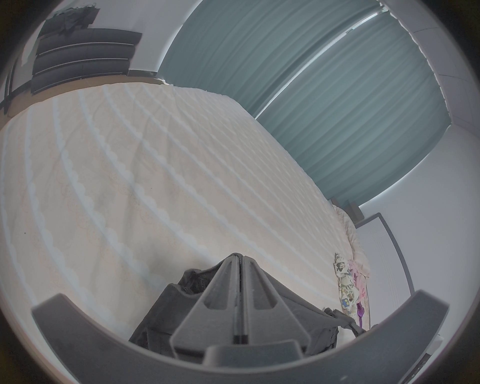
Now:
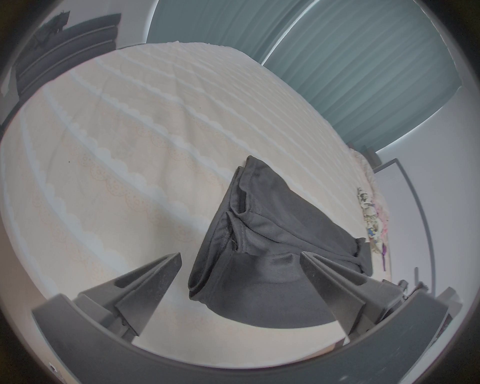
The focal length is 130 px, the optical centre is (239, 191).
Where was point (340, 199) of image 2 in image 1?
[310, 279]
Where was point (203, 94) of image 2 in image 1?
[164, 165]
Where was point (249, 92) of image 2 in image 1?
[224, 158]
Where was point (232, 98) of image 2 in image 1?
[199, 169]
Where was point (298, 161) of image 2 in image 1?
[261, 247]
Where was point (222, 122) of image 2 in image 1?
[172, 209]
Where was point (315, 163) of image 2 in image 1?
[285, 242]
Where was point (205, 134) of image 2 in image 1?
[147, 229]
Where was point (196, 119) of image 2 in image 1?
[142, 206]
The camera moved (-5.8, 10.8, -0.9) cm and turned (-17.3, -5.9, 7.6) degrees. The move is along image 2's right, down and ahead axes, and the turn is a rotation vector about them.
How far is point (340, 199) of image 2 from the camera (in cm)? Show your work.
Match in image 1: (310, 279)
Lens distortion: too large to triangulate
Estimated depth ≈ 36.8 cm
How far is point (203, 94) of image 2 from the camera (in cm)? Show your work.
Match in image 1: (164, 165)
Lens distortion: too large to triangulate
Estimated depth ≈ 23.6 cm
